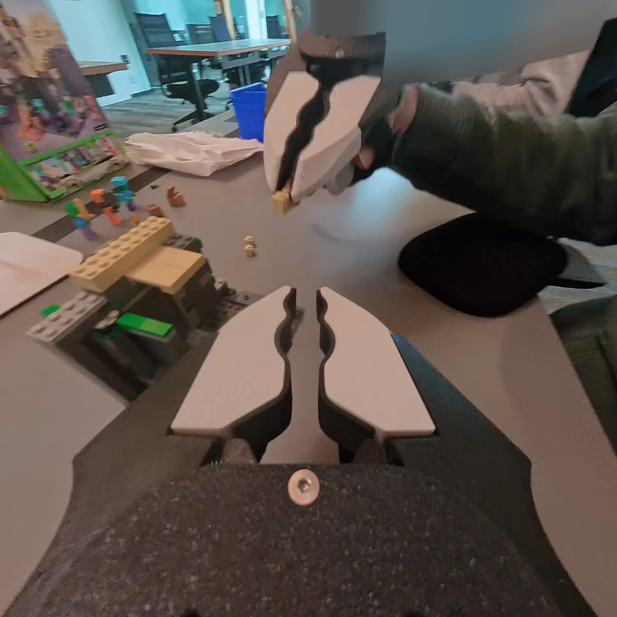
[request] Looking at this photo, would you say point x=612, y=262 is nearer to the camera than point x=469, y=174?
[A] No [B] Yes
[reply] [A] No
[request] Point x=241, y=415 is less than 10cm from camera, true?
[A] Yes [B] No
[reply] [A] Yes
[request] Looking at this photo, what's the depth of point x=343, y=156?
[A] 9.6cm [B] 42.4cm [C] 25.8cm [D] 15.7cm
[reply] [D] 15.7cm
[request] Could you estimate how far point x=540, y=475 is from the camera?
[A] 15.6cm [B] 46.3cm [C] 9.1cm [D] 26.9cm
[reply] [A] 15.6cm
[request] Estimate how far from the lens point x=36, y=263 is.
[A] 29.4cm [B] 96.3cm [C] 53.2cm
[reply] [A] 29.4cm
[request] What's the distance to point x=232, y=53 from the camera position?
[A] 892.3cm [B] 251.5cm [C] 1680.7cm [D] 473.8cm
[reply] [B] 251.5cm
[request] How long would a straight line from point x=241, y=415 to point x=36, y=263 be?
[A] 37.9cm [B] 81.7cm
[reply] [A] 37.9cm
